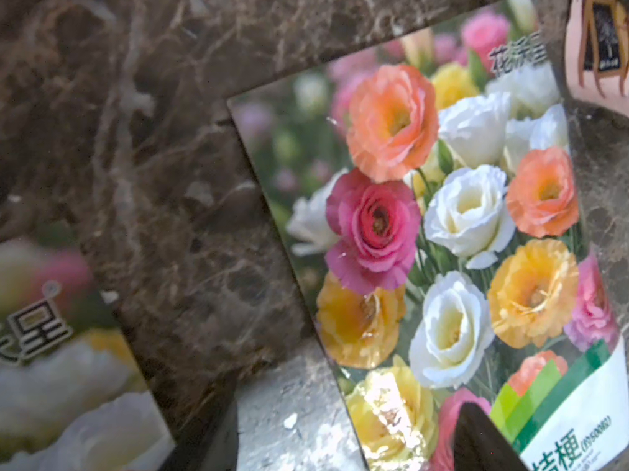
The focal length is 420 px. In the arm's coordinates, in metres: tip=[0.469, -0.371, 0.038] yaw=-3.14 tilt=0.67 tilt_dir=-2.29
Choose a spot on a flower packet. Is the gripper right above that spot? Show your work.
Flower packet: at (409, 146)
Going straight down, the gripper lands at: (307, 391)
Error right in the picture ≈ 0.032 m
Error up in the picture ≈ 0.063 m
Picture right, in the arm's axes = (cos(yaw), sin(yaw)) = (cos(-3.14), sin(-3.14)) = (-1.000, -0.002)
Picture up, in the arm's axes = (-sin(yaw), cos(yaw)) = (0.002, -1.000)
Move = error right × picture right + error up × picture up = 0.032 × (-1.000, -0.002) + 0.063 × (0.002, -1.000) = (-0.032, -0.063) m
Goal = tip + move = (0.469, -0.371) + (-0.032, -0.063) = (0.437, -0.434) m
Distance to move = √((-0.032)² + (-0.063)²) = 0.071 m
Lined up (within 0.02 m)? 0.071 ≥ 0.02, so no
